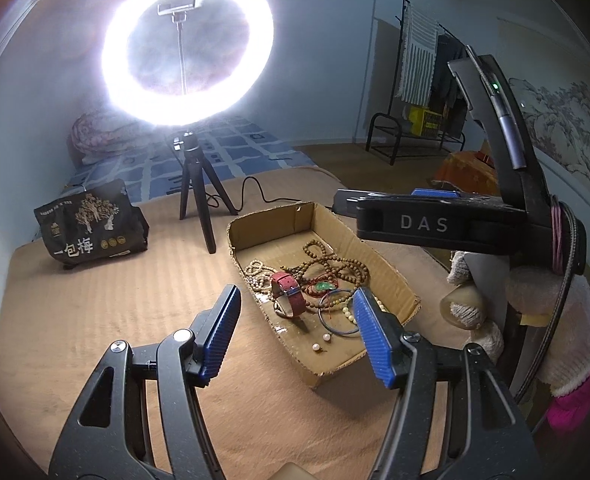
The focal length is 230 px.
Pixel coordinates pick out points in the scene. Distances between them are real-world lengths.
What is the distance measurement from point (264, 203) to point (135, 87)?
14.31 inches

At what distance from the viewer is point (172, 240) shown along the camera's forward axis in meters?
0.394

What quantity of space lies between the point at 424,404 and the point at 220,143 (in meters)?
1.005

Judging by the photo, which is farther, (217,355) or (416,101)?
(416,101)

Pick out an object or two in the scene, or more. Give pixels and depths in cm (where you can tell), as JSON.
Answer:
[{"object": "black snack bag", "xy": [89, 224]}, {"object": "red-strap watch", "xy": [291, 293], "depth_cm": 26.2}, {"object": "open cardboard box", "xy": [399, 280], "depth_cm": 28.4}, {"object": "blue bangle", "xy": [337, 321]}, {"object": "black tripod", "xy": [201, 204], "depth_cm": 36.1}]

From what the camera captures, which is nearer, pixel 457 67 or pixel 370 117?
pixel 457 67

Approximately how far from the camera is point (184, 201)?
0.421 meters

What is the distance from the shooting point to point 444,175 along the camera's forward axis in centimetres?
135.3

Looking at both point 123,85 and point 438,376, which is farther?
point 123,85

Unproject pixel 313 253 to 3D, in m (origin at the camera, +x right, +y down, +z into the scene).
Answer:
(0.032, 0.022, 0.388)

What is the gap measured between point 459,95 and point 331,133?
1.379 m

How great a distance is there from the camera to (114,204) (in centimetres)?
29.7

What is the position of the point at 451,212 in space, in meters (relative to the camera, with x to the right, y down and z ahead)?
(0.064, -0.011, 0.078)

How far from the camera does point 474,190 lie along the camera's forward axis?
3.850ft

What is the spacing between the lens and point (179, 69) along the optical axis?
9.11 inches

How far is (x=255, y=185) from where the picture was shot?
1.876ft

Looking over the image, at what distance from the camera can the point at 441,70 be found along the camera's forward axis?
53.14 inches

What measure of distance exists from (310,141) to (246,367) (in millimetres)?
1938
